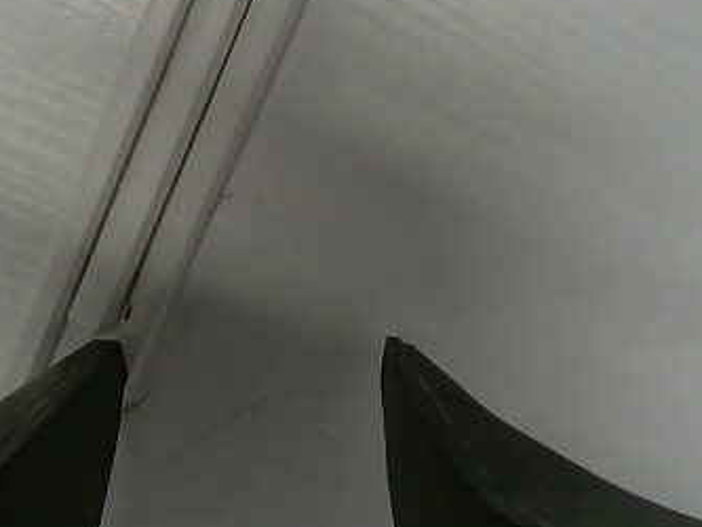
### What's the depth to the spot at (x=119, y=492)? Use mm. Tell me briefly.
I'd estimate 162 mm.

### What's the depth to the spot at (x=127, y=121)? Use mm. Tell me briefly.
I'd estimate 140 mm.

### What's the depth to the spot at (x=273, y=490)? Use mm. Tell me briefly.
I'd estimate 167 mm.

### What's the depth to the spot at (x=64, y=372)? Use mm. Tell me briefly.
I'd estimate 120 mm.

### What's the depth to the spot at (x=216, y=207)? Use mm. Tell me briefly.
I'd estimate 147 mm.

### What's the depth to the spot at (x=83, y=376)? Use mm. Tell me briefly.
I'd estimate 119 mm.

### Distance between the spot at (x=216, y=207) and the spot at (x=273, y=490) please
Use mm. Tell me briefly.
Looks like 60 mm.

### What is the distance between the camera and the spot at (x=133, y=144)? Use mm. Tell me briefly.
The spot at (x=133, y=144) sits about 142 mm away.

